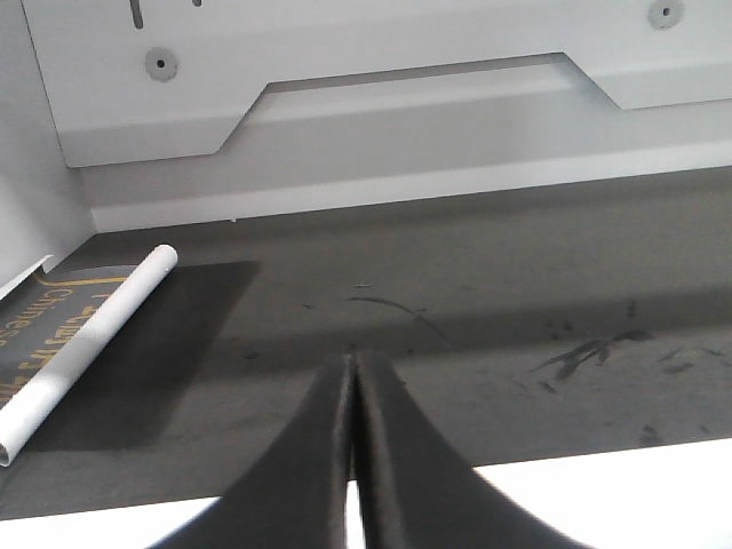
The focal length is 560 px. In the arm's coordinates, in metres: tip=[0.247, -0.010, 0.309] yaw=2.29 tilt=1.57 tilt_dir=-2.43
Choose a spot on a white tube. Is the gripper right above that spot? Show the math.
White tube: pixel (26, 411)
Going straight down, the gripper lands: below the image
Offset right in the image ≈ -0.281 m
Offset up in the image ≈ 0.287 m
Image right, in the arm's axes = (cos(yaw), sin(yaw)) = (cos(2.29), sin(2.29)) = (-0.659, 0.752)
Image up, in the arm's axes = (-sin(yaw), cos(yaw)) = (-0.752, -0.659)
Move = offset right * image right + offset up * image up = -0.281 * (-0.659, 0.752) + 0.287 * (-0.752, -0.659) = (-0.031, -0.400) m
Goal = tip + move = (0.247, -0.010) + (-0.031, -0.400) = (0.216, -0.410) m
Length of the move = sqrt((-0.031)^2 + (-0.400)^2) = 0.401 m
Lined up (within 0.02 m)? 0.401 >= 0.02, so no
